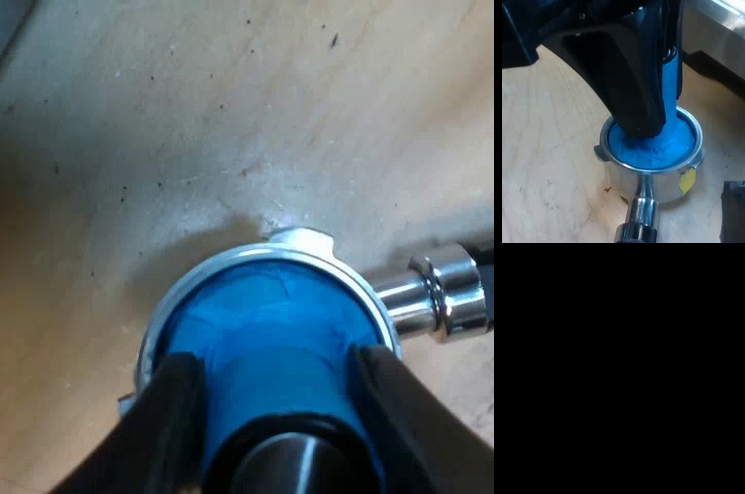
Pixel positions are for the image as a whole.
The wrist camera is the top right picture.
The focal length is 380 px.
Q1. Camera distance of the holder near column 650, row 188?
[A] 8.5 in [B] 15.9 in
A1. A

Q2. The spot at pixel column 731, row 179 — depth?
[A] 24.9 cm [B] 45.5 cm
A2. A

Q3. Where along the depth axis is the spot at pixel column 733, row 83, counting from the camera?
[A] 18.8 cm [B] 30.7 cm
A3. B

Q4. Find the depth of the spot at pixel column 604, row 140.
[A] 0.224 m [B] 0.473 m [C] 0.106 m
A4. A

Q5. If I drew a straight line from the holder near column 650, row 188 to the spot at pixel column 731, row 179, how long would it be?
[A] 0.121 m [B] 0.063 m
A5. B

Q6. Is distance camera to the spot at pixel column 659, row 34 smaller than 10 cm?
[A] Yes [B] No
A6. B

